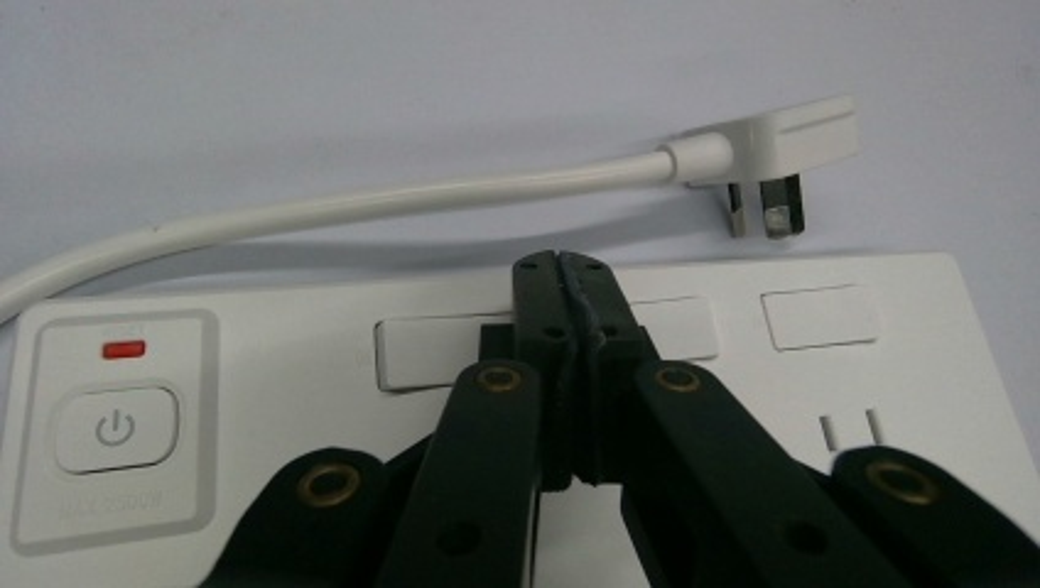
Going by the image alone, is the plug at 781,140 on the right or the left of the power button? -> right
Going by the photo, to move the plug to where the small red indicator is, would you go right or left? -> left
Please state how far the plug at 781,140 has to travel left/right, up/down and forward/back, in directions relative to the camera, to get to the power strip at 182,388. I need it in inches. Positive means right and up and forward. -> -4.8, -2.1, -1.3
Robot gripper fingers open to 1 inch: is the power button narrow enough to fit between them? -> Yes
